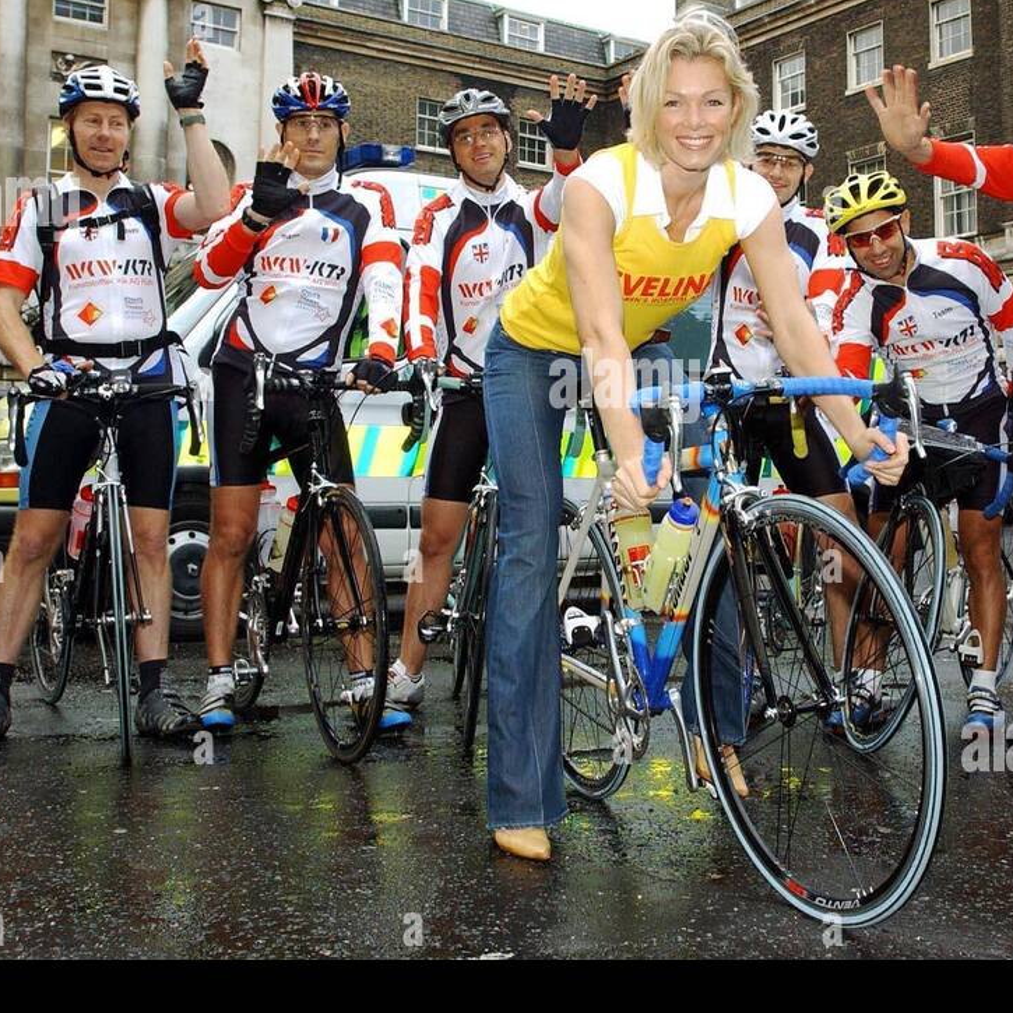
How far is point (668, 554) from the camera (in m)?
3.28
